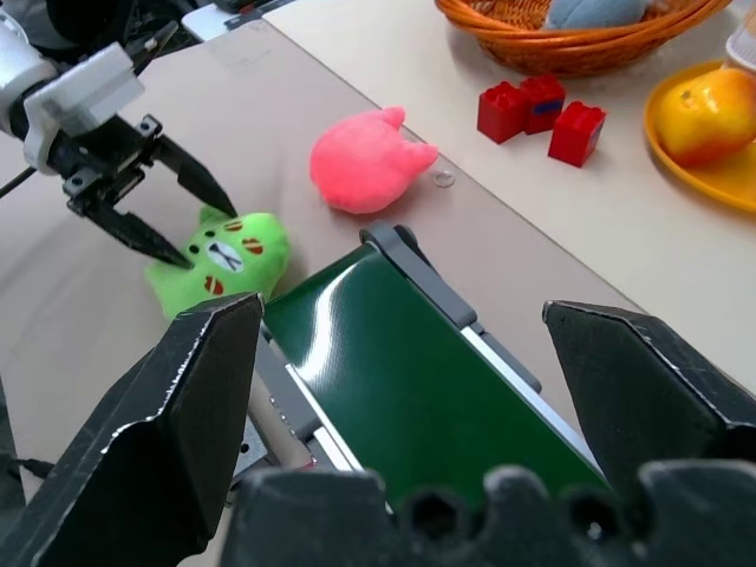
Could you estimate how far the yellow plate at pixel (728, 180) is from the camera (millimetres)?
355 mm
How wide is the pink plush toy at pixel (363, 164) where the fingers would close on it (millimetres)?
78 mm
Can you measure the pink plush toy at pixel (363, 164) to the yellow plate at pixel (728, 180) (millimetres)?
281 mm
